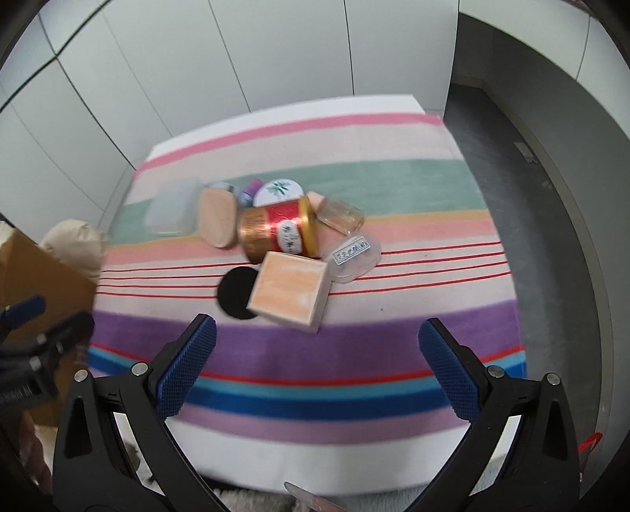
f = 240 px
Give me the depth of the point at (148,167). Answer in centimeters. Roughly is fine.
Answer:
It's about 37 centimeters away.
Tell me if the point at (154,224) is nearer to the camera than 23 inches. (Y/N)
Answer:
Y
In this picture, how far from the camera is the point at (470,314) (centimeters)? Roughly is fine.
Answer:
About 19 centimeters.
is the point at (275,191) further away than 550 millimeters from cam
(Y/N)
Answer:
N
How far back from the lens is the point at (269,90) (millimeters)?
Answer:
The point at (269,90) sits about 843 millimeters away.
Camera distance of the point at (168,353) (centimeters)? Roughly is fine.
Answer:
It's about 7 centimeters away.
